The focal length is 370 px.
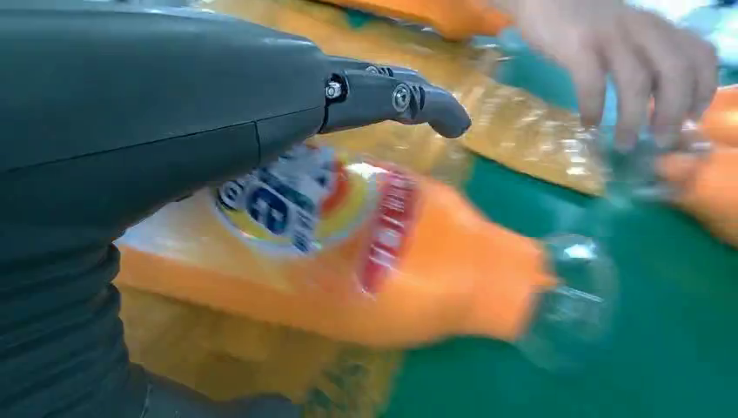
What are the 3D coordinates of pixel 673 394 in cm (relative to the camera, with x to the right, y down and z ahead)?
(17.1, 10.5, 21.2)

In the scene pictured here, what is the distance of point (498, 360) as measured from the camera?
0.683 ft

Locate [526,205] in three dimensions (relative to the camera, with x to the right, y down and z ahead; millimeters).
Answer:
(119, -5, 295)

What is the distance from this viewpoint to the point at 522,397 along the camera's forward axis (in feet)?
0.643

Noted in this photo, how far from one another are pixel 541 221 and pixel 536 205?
0.050 feet

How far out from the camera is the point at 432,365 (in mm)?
201

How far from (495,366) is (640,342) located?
104 millimetres

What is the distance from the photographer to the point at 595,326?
0.770 feet

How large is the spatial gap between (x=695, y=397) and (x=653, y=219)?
141 mm

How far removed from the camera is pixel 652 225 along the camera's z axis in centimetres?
29.9

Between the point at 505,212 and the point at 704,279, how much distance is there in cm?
15.4

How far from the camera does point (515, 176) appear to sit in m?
0.312

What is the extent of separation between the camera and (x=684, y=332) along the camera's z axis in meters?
0.243

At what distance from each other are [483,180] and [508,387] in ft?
0.527

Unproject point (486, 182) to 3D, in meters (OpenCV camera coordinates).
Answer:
(0.090, -0.024, 0.304)

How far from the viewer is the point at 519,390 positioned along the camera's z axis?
19.8cm

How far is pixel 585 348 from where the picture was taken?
0.222 meters
